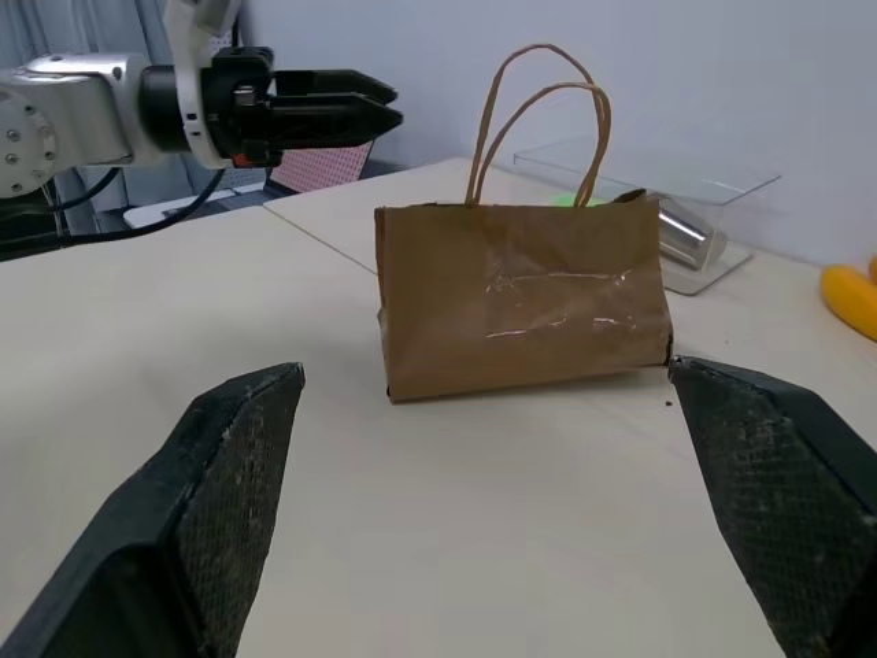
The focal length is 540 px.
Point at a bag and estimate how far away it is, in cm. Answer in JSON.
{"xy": [521, 303], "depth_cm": 38.1}
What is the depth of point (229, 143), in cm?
31.1
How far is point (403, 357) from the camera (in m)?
0.373
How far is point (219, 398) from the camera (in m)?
0.079
